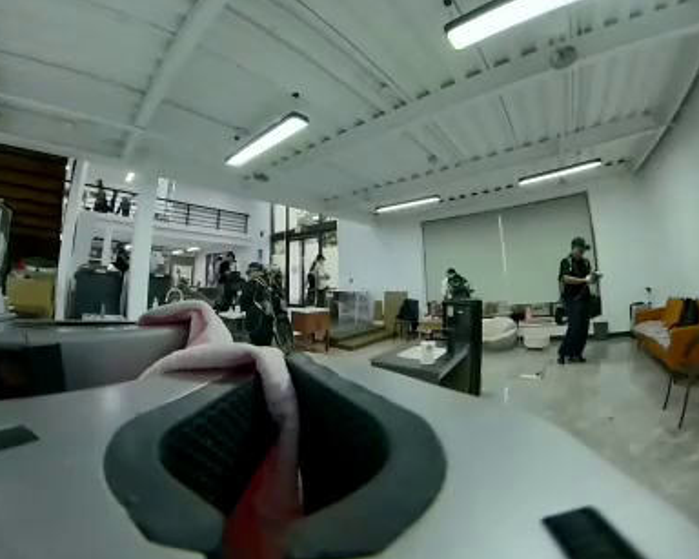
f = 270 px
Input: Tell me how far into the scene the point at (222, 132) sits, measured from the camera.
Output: That's 259.2 centimetres.
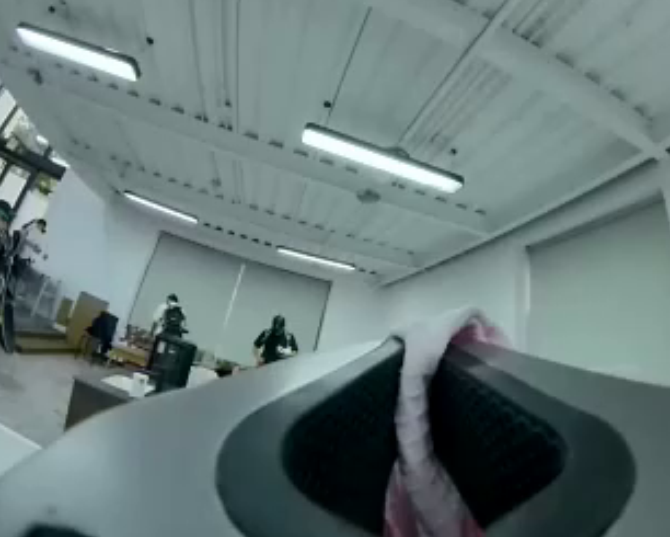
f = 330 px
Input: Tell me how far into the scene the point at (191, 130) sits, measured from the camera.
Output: That's 283.5 centimetres.
